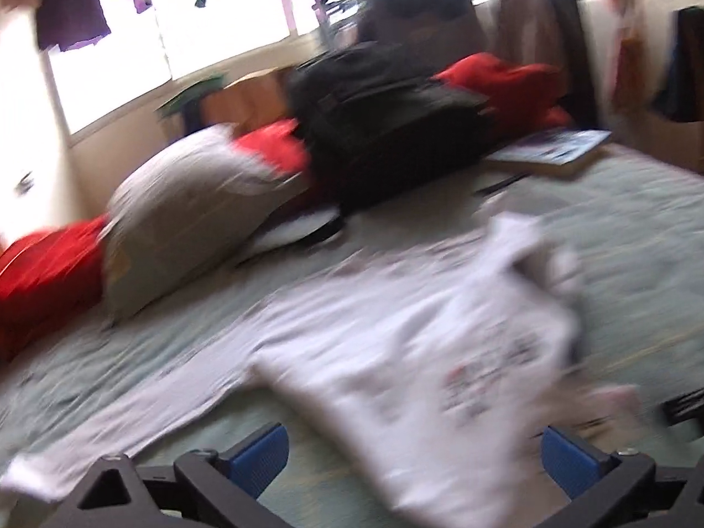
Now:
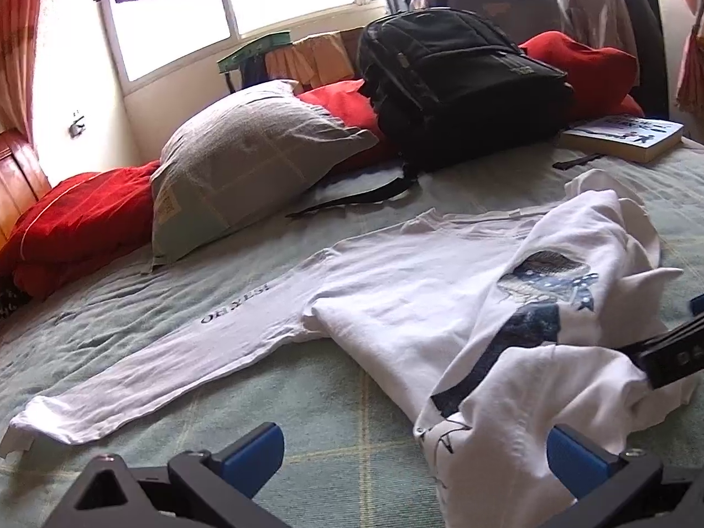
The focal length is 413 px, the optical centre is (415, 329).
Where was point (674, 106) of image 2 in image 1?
[605, 110]
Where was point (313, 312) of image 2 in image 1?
[257, 359]
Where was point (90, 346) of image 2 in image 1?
[60, 405]
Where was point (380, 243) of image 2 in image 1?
[313, 288]
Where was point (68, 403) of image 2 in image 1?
[47, 460]
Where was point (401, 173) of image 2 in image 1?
[336, 213]
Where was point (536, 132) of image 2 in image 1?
[460, 160]
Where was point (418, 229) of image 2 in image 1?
[348, 271]
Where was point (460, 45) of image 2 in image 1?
[382, 82]
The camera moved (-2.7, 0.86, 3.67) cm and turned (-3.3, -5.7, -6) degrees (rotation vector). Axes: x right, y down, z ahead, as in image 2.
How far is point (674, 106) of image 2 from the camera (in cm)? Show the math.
In image 1: (605, 110)
Lens distortion: too large to triangulate
Depth ≈ 160.6 cm
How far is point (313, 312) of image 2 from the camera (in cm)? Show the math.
In image 1: (257, 359)
Lens distortion: too large to triangulate
Depth ≈ 35.2 cm
